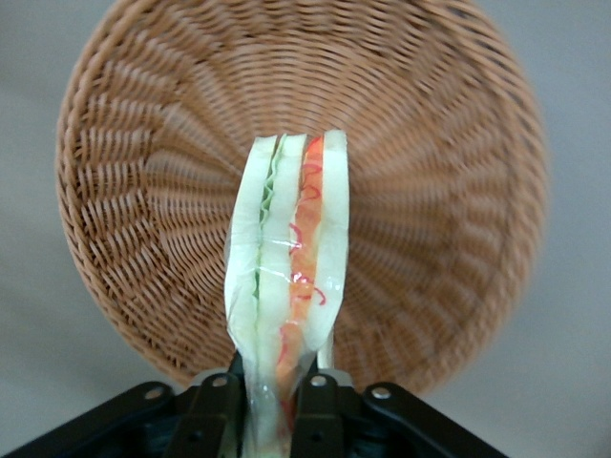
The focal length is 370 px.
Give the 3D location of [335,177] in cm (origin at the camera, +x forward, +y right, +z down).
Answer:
(15.6, 1.2, -2.4)

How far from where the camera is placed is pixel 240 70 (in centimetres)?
24.2

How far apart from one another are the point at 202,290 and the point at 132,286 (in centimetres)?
5.0

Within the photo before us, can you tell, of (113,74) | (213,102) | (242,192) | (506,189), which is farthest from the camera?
(213,102)

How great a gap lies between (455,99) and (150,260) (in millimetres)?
235

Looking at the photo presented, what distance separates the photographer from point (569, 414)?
0.934 ft

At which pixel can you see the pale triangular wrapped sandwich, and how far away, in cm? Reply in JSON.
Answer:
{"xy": [286, 277], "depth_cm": 13.5}

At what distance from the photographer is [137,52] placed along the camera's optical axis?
0.219 meters

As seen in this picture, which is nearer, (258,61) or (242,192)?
(242,192)

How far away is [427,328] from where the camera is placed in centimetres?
24.4

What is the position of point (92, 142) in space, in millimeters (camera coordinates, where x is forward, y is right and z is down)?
(237, -139, -59)

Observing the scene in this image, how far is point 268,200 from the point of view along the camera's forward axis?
0.149 meters

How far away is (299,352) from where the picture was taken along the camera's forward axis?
128mm

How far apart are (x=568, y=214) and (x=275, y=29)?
22.7 cm

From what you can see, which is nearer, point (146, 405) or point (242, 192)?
point (146, 405)

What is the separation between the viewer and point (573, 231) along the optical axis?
0.250 metres

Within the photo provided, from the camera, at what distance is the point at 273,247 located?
13.9 centimetres

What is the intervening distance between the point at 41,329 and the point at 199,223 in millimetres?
201
